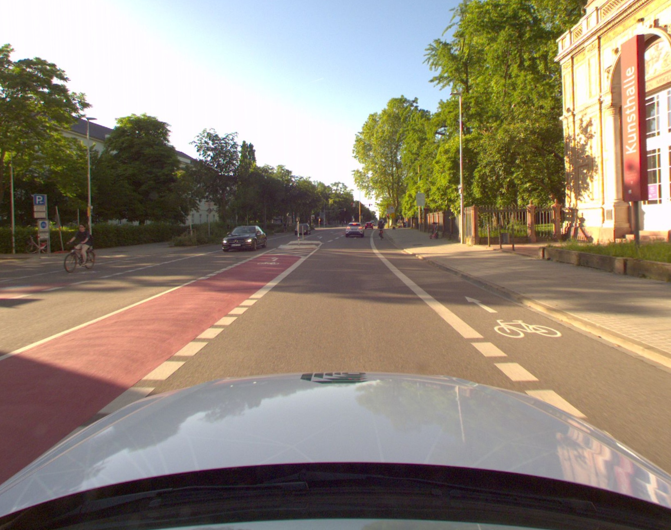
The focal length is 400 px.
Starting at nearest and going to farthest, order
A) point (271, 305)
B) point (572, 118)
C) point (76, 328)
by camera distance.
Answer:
point (76, 328) → point (271, 305) → point (572, 118)

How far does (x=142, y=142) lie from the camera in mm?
39792

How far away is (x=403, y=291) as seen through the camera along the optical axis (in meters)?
8.58

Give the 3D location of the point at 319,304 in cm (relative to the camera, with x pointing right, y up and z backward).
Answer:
(-30, -69, -731)

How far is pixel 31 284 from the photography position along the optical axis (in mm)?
11053

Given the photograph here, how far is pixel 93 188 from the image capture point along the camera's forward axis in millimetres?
27452

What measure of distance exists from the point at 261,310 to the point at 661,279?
26.8 ft

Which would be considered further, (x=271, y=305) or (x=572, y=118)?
(x=572, y=118)

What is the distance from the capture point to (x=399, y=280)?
10063mm

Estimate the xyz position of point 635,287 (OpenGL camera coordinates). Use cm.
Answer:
(563, -40, -766)

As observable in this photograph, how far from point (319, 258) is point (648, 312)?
38.8 feet

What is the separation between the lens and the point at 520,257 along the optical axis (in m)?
13.8

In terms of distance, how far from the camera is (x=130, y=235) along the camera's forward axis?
30554 millimetres

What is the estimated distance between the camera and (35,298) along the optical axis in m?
8.46

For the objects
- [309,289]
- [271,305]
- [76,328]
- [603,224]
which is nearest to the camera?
[76,328]

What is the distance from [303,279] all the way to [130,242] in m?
25.3

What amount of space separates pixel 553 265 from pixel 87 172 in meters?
31.7

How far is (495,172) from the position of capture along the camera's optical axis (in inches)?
911

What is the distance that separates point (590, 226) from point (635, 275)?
11.0 metres

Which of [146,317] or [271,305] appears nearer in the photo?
[146,317]

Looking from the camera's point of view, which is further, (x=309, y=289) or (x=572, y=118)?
(x=572, y=118)

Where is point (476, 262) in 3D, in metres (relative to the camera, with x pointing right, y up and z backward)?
(4.55, 0.11, -13.00)

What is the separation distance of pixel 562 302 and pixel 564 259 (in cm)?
619
